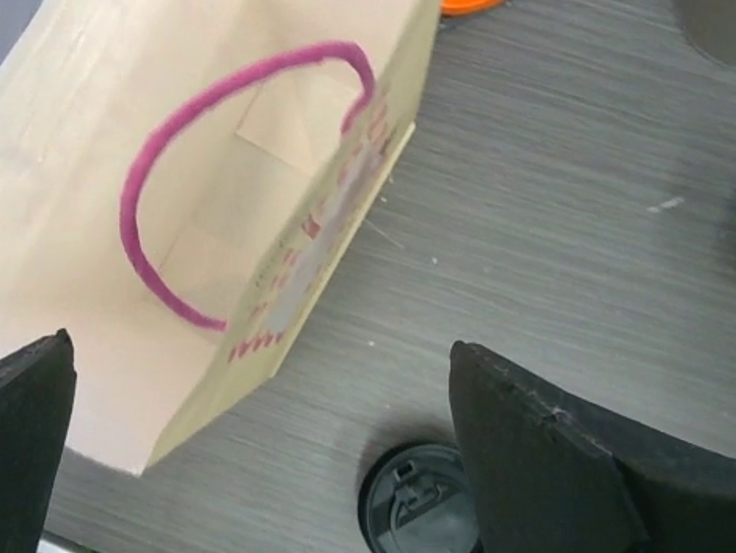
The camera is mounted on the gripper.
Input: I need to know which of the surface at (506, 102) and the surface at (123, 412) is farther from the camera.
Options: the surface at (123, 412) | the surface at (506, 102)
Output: the surface at (506, 102)
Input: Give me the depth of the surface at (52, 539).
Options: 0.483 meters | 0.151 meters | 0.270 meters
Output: 0.483 meters
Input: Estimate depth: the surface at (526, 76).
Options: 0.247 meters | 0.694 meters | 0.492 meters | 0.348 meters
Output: 0.492 meters
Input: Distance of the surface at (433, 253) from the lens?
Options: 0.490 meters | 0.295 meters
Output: 0.490 meters
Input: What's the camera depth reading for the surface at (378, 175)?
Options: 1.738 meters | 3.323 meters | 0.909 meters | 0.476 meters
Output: 0.476 meters
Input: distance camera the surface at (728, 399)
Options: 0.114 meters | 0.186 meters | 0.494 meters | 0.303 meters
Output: 0.494 meters
